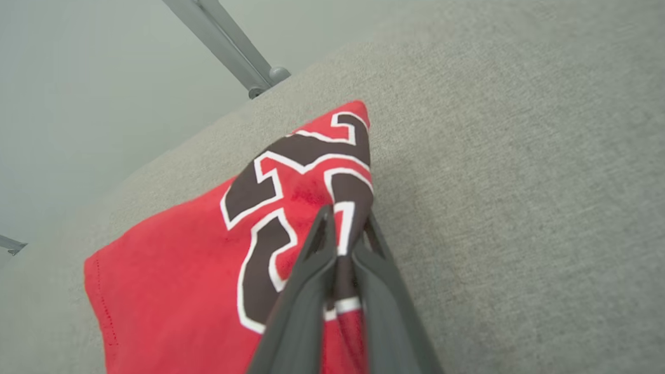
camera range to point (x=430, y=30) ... 26cm
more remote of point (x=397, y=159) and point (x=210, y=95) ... point (x=210, y=95)
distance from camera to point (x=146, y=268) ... 18cm
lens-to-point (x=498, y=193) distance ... 15cm
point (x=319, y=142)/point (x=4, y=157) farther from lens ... point (x=4, y=157)
